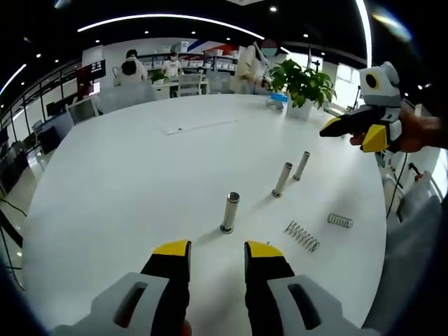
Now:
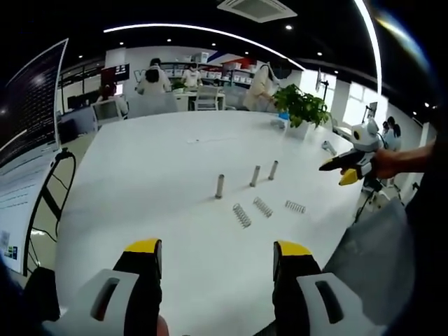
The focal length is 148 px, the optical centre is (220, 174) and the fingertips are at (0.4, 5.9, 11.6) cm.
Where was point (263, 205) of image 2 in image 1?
[302, 233]
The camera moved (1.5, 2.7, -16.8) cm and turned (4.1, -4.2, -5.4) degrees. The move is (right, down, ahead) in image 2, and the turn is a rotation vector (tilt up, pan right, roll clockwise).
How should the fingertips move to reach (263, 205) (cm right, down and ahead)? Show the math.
Same point in image 1: (302, 233)
Lens distortion: too large to triangulate
Depth ≈ 32.2 cm
Right of the camera ≈ 9.9 cm
Down from the camera ≈ 7.1 cm
From the fingertips = (right, down, depth) − fingertips = (9.9, 7.1, 32.2) − (0.4, 5.9, 11.6) = (9.5, 1.2, 20.6) cm
Between the fingers? no
